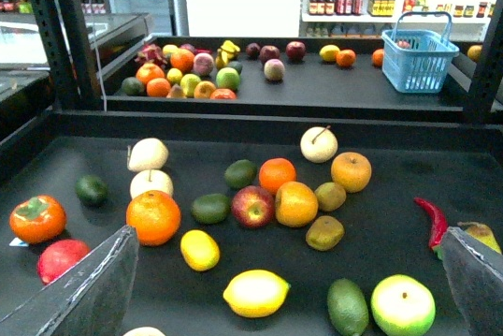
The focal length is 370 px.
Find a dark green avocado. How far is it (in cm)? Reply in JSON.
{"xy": [346, 307], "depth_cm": 52.6}
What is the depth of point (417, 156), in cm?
97.3
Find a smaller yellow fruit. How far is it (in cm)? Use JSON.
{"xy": [200, 249], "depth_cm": 61.8}
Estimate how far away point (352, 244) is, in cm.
68.9
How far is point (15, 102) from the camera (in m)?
0.957
